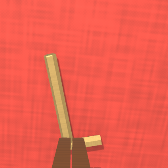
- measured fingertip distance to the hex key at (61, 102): 0.03 metres
